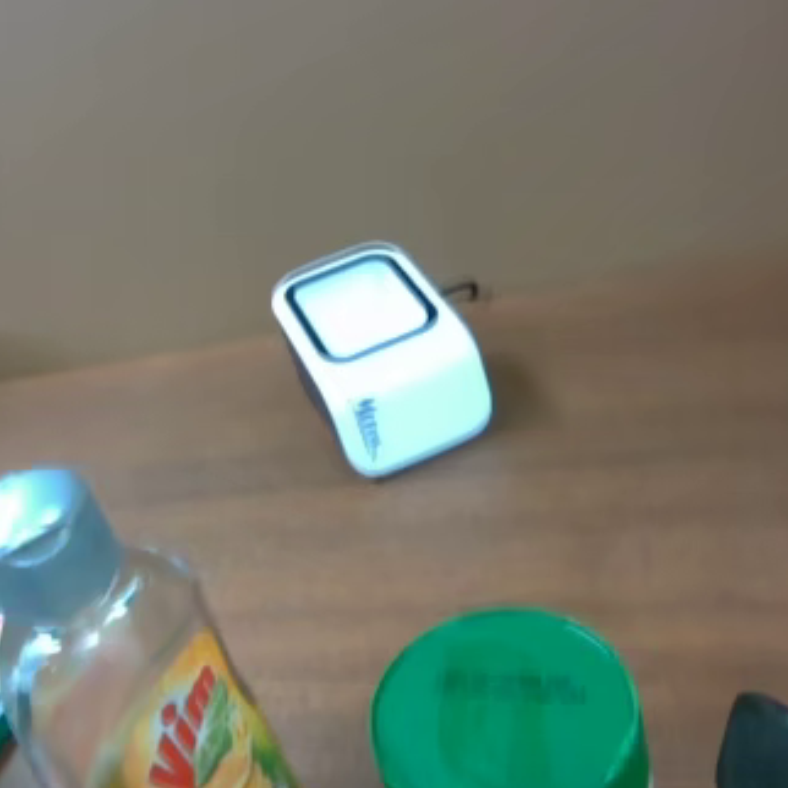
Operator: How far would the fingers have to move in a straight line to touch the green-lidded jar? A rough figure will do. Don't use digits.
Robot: Ten centimetres.
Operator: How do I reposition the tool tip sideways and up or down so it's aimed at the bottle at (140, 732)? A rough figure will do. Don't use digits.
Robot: Left: five centimetres, then down: seven centimetres.
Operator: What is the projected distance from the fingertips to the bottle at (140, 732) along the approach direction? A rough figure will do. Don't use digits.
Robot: Seven centimetres.
